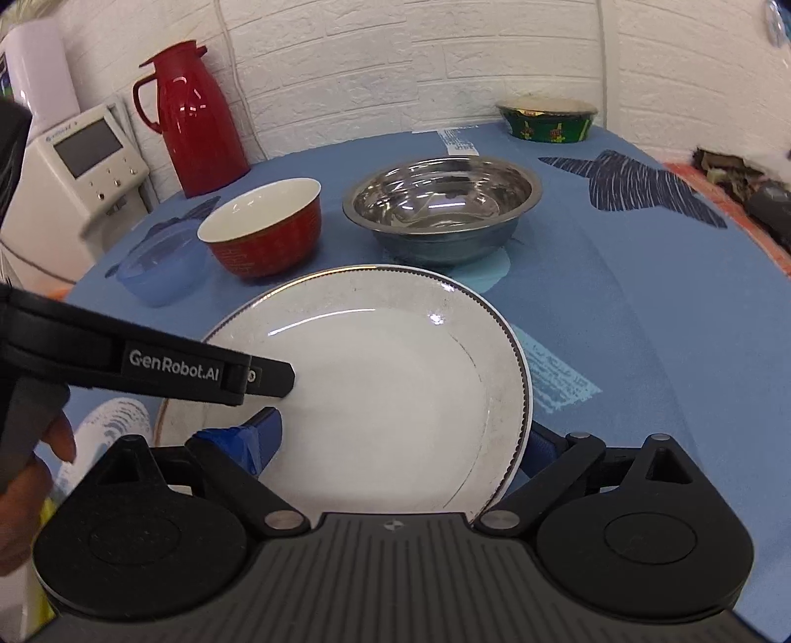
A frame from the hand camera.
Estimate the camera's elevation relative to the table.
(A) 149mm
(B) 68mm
A

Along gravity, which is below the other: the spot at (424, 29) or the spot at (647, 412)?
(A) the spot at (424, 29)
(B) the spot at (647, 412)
B

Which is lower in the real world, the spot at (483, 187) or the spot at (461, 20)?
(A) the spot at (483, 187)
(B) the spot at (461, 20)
A

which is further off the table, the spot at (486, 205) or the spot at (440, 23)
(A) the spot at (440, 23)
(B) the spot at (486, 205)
A

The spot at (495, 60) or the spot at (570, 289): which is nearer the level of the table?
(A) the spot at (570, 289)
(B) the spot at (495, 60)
A

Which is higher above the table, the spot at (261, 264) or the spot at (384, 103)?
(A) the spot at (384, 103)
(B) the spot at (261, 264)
A

